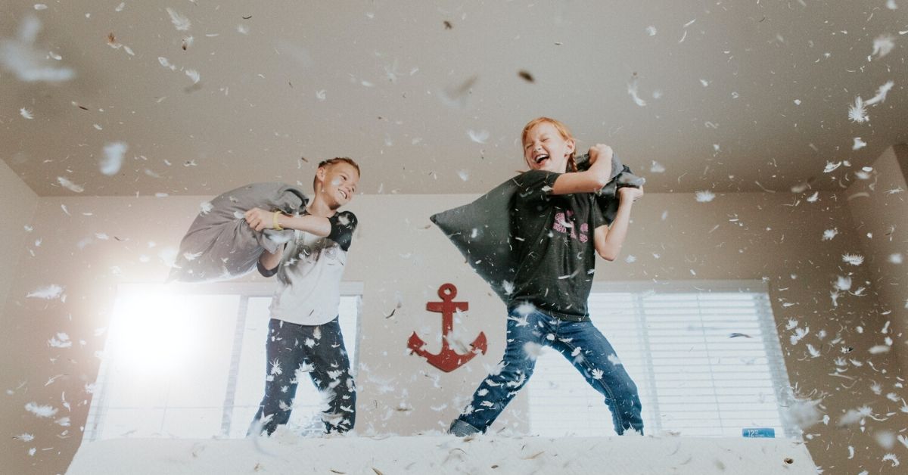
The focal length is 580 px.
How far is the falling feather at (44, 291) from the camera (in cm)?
218.6
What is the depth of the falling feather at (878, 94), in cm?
203.1
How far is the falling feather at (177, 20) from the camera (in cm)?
173.6
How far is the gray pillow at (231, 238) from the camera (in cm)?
162.9
